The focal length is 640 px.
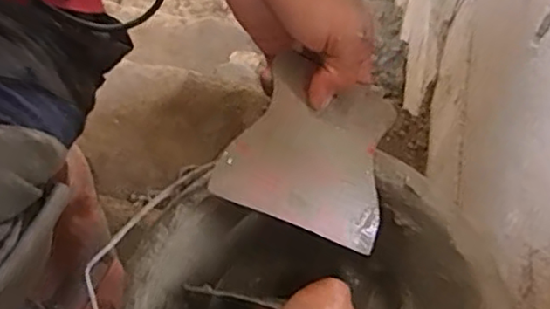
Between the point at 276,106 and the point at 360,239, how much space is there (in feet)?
0.358

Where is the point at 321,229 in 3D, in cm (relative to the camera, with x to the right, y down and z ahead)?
(3.1, 5.0, 43.0)

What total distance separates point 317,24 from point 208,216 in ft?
0.573

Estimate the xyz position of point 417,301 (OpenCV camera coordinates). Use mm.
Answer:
(113, 116, 506)

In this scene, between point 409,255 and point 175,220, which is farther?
point 409,255

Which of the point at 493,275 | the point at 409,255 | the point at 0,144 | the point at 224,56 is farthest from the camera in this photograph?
the point at 224,56

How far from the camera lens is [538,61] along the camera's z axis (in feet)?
1.684

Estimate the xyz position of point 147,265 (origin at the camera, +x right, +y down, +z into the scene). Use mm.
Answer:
(-88, 77, 441)

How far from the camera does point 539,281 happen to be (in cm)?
43.4

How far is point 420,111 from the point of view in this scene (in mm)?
940

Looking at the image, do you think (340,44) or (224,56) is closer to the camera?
(340,44)

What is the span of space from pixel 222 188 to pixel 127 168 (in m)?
0.517

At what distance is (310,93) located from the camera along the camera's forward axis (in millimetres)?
423

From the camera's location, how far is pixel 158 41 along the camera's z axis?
1248mm

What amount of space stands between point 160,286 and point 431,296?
206 millimetres

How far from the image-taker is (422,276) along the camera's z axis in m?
0.491

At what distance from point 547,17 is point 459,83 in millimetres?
257

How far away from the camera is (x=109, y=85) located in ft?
3.051

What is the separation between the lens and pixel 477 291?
43.0 centimetres

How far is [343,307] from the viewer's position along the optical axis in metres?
0.423

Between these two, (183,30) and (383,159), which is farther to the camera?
(183,30)

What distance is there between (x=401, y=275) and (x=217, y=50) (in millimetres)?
813

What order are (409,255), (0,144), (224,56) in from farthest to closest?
(224,56) → (409,255) → (0,144)
